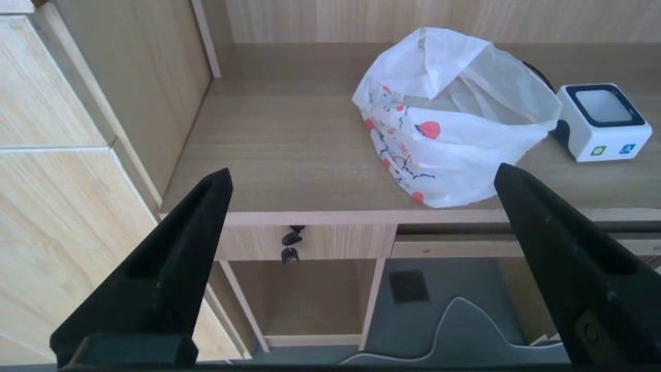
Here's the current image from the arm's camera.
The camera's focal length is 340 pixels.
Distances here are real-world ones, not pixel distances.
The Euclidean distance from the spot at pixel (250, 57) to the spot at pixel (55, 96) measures 41.7 centimetres.
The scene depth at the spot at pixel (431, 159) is 40.0 centimetres.
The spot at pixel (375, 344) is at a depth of 100.8 centimetres.
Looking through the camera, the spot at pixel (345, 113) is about 56.4 centimetres away.
